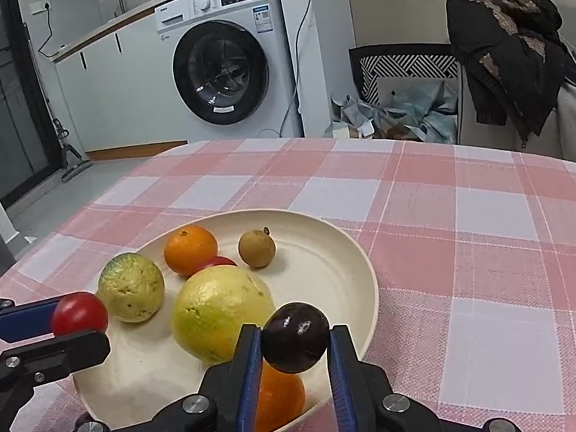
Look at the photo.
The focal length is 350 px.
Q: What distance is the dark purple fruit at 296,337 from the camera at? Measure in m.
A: About 0.112 m
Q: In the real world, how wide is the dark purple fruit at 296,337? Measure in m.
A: About 0.026 m
